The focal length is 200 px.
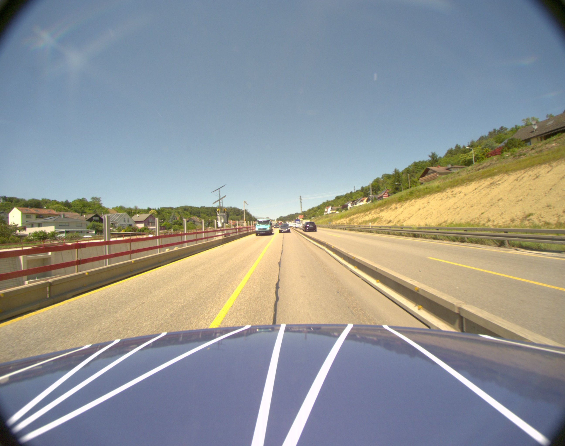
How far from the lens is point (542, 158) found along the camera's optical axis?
1682 centimetres

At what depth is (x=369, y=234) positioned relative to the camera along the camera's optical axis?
21755mm

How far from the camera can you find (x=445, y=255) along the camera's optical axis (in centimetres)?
875

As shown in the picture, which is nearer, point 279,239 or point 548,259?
point 548,259

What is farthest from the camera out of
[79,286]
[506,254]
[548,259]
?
[506,254]

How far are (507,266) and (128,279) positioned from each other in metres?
12.2

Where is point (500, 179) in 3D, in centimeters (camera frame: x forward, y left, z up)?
(1835, -2009, 419)

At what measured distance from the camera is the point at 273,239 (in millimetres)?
20186

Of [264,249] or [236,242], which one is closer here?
[264,249]

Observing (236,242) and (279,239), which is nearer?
(236,242)

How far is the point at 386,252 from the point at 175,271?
31.4 ft

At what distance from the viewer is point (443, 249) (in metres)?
10.4

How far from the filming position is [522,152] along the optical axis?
2821 cm

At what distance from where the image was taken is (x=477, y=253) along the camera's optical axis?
28.8ft

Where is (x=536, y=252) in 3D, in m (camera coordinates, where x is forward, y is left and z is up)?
(8.33, -10.61, -1.14)

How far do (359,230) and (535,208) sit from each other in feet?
51.4

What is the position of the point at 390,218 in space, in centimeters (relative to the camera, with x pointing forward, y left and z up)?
(2952, -1596, 101)

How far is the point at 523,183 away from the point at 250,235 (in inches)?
1046

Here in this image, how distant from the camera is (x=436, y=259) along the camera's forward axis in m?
7.80

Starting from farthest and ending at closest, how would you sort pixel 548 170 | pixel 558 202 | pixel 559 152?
pixel 559 152 → pixel 548 170 → pixel 558 202

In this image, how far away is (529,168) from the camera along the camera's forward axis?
1689 cm

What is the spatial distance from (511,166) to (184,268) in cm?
2947

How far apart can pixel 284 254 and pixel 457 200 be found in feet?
68.1
